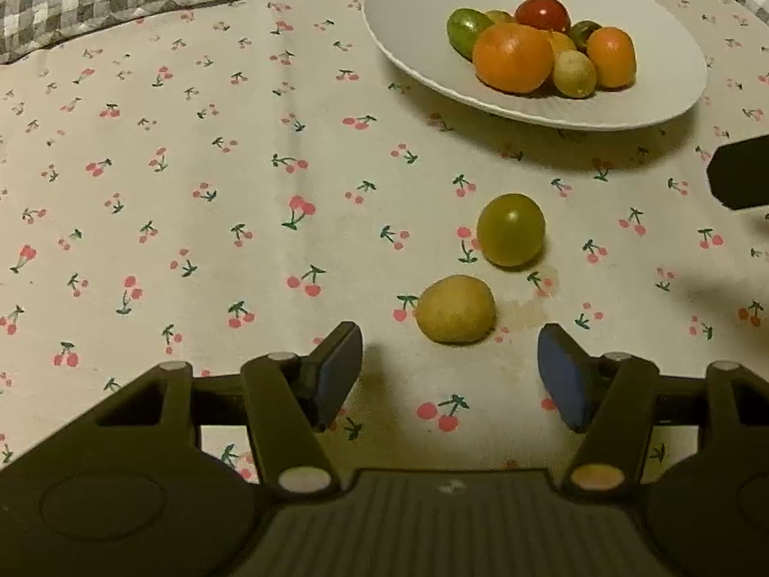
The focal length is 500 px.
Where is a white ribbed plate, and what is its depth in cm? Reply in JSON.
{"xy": [410, 0], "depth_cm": 29.3}
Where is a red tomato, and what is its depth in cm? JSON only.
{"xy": [540, 12], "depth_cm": 29.1}
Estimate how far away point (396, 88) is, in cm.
27.8
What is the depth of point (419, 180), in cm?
23.1
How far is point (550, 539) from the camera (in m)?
0.05
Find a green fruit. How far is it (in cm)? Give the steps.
Location: (510, 229)
Edge pixels: (510, 194), (510, 267)
Size in the image = 267 - 194 = 73 px
Actual size ≈ 2.9 cm
Distance = focal length × actual size / size in the image = 500 × 2.9 / 73 = 19.9 cm
